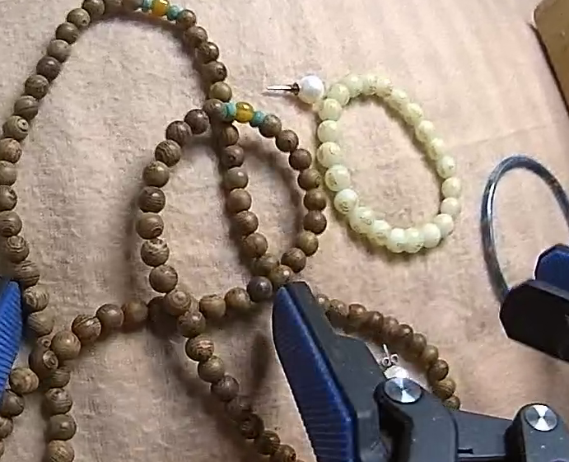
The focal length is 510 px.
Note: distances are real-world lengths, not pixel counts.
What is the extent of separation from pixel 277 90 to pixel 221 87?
21 millimetres

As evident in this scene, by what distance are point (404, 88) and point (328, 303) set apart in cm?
8.9

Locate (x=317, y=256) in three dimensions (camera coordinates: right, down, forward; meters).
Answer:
(0.010, 0.007, 0.149)

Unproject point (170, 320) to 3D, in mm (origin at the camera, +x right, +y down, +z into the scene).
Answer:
(-28, 23, 124)

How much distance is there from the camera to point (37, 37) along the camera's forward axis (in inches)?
4.89

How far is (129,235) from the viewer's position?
0.407 ft

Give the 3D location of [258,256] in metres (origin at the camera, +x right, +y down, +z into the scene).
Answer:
(-0.007, 0.007, 0.137)

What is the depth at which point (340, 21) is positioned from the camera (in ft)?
0.59

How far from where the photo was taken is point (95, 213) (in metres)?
0.12

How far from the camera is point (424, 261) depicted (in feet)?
0.55

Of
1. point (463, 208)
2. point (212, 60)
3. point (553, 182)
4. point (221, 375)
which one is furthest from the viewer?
point (553, 182)

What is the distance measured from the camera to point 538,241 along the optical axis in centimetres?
20.0

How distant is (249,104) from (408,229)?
67mm

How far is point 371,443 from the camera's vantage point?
78 millimetres

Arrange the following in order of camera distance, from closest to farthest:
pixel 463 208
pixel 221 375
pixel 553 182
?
1. pixel 221 375
2. pixel 463 208
3. pixel 553 182

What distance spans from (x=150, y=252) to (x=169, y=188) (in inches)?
0.85

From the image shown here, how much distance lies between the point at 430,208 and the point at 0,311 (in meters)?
0.14

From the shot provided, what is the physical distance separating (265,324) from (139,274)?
37mm

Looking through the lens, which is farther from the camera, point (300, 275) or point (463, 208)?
point (463, 208)

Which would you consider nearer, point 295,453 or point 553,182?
point 295,453

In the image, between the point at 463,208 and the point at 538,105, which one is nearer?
the point at 463,208

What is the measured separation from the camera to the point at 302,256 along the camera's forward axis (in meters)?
0.14

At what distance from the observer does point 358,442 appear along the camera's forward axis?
7.8cm
